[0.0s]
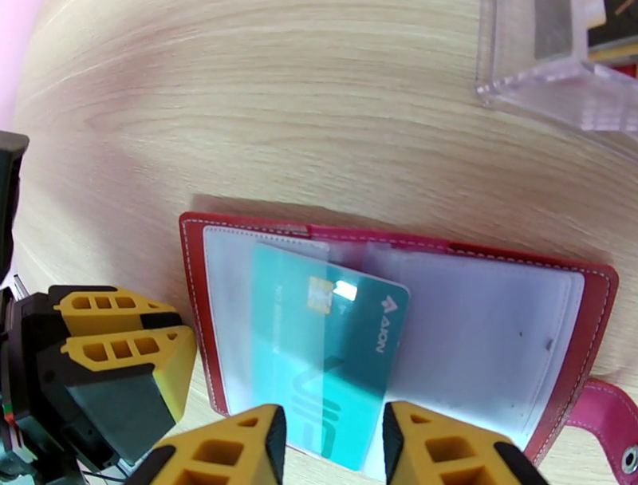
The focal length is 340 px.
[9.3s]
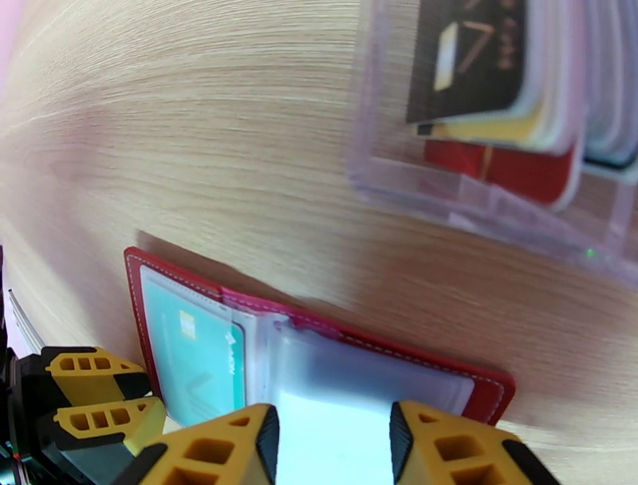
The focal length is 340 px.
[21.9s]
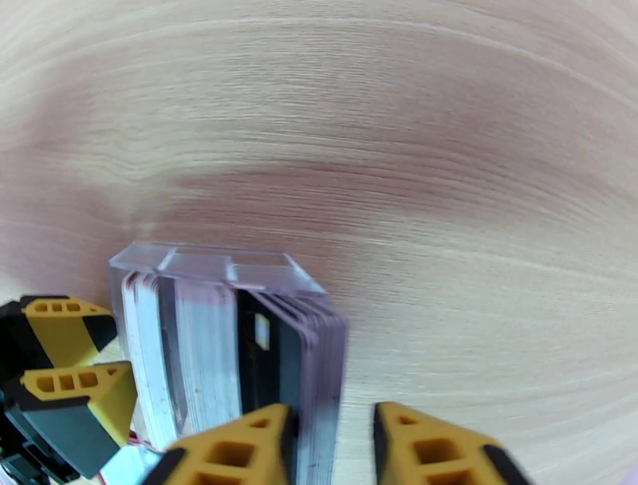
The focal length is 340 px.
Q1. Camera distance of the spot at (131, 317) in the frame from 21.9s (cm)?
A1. The distance from the camera to the spot at (131, 317) in the frame from 21.9s is 11.2 cm.

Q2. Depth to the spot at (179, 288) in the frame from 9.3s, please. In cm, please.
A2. The spot at (179, 288) in the frame from 9.3s appears at a camera distance of 11.4 cm.

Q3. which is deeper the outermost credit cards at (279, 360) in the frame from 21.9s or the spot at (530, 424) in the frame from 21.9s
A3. Of the outermost credit cards at (279, 360) in the frame from 21.9s and the spot at (530, 424) in the frame from 21.9s, the one farther from the camera is the spot at (530, 424) in the frame from 21.9s.

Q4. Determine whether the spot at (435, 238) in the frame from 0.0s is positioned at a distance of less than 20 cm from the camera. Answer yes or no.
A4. Yes

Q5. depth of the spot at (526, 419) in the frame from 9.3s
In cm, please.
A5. The spot at (526, 419) in the frame from 9.3s lies at roughly 8.5 cm from the camera.

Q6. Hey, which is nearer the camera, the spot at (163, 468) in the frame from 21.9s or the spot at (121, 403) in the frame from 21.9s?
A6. For the spot at (163, 468) in the frame from 21.9s versus the spot at (121, 403) in the frame from 21.9s, closer to the camera is the spot at (163, 468) in the frame from 21.9s.

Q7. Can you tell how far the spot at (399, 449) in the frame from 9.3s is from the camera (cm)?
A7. The distance from the camera to the spot at (399, 449) in the frame from 9.3s is 7.8 cm.

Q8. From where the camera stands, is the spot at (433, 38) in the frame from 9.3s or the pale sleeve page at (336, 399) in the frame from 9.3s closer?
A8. Looking at the spot at (433, 38) in the frame from 9.3s and the pale sleeve page at (336, 399) in the frame from 9.3s, the camera sits closer to the spot at (433, 38) in the frame from 9.3s.

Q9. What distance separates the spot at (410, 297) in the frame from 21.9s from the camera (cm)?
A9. The picture puts the spot at (410, 297) in the frame from 21.9s at a depth of 16.8 cm.

